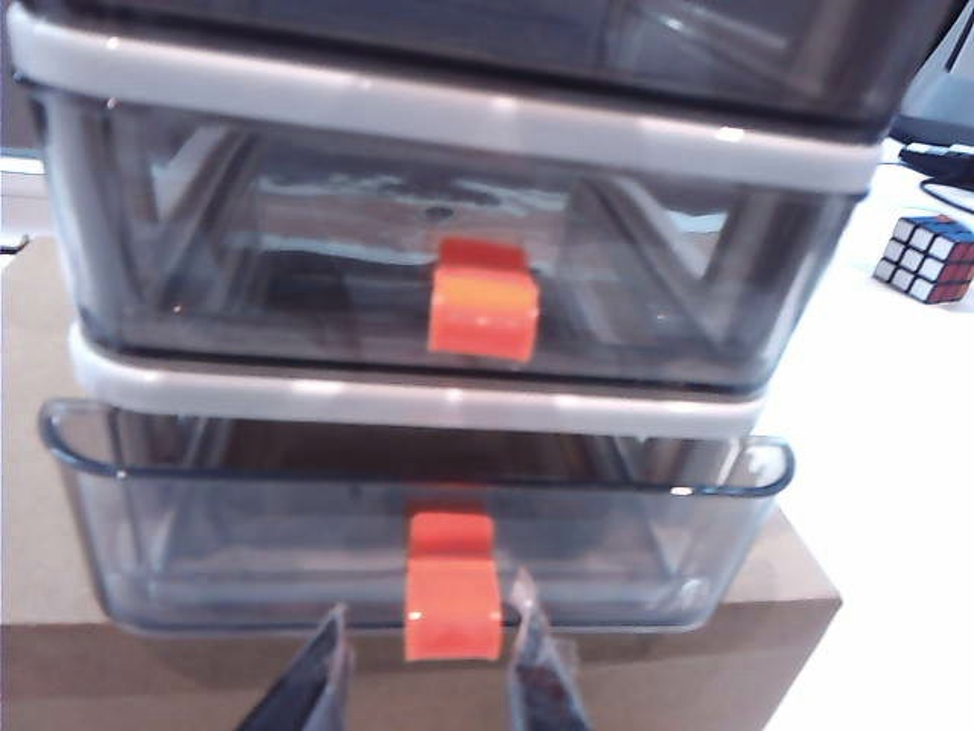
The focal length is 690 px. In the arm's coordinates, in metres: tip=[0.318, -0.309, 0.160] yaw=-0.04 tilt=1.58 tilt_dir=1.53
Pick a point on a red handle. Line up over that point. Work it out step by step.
Red handle: at (452, 608)
Spot straight below the gripper: below the picture
Gap right in the picture ~ 0.003 m
Gap up in the picture ~ 0.021 m
Picture right, in the arm's axes = (cos(yaw), sin(yaw)) = (cos(-0.04), sin(-0.04)) = (0.999, -0.040)
Picture up, in the arm's axes = (-sin(yaw), cos(yaw)) = (0.040, 0.999)
Move = gap right * picture right + gap up * picture up = 0.003 * (0.999, -0.040) + 0.021 * (0.040, 0.999) = (0.004, 0.021) m
Target = tip + move = (0.318, -0.309) + (0.004, 0.021) = (0.322, -0.288) m
Distance to move = sqrt(0.004**2 + 0.021**2) = 0.021 m
Lined up before moving (within 0.02 m)? 0.021 >= 0.02, so no
